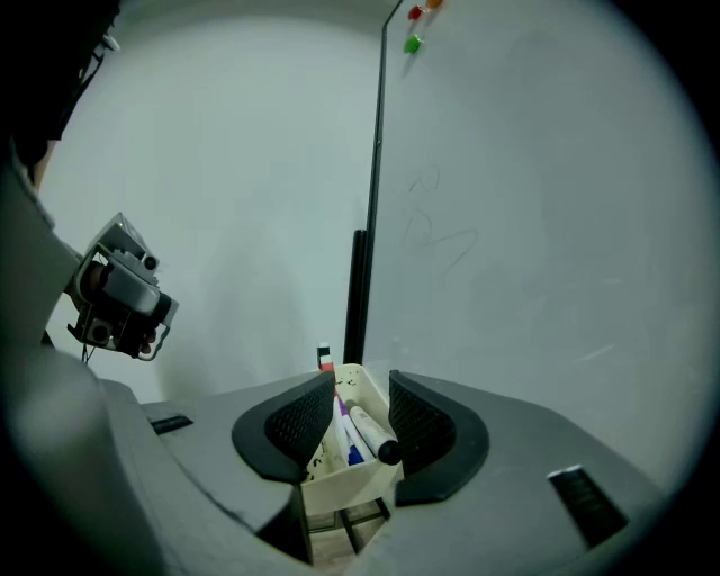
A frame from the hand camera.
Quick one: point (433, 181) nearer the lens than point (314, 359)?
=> Yes
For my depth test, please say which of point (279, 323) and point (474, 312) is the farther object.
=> Point (279, 323)
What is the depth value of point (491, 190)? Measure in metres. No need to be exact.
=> 0.06 meters
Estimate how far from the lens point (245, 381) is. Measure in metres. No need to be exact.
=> 0.52 meters
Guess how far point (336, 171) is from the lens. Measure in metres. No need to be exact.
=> 0.57 meters
